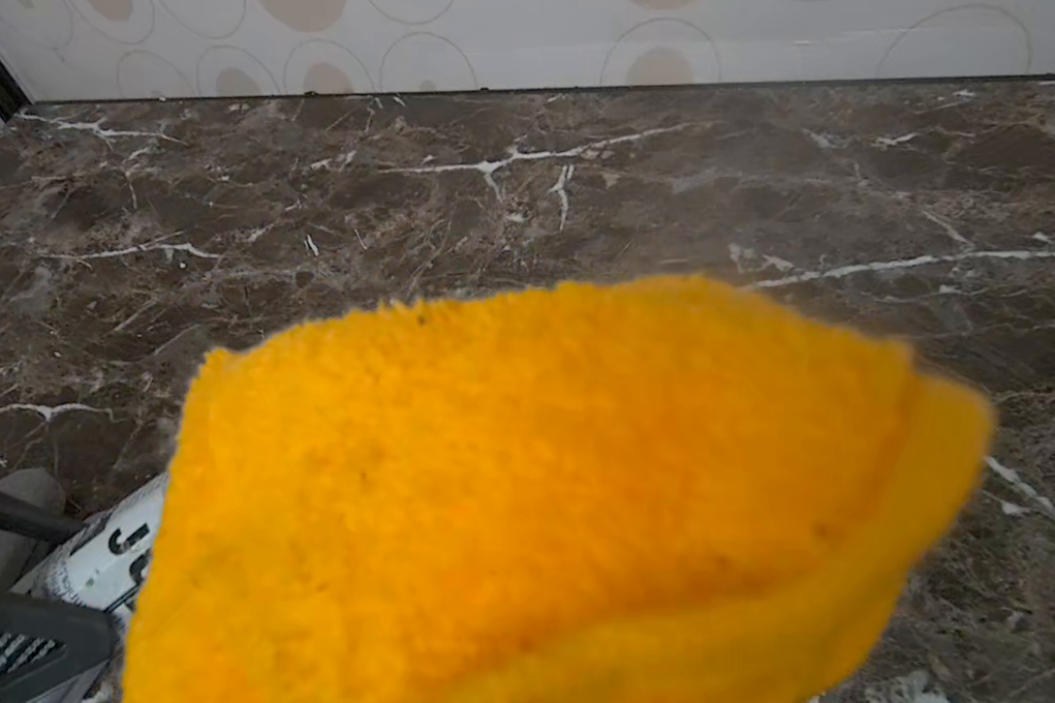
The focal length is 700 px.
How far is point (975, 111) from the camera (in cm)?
50.4
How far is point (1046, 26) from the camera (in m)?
0.51
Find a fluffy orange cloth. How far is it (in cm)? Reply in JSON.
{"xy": [545, 528], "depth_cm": 7.3}
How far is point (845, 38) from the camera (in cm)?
56.0
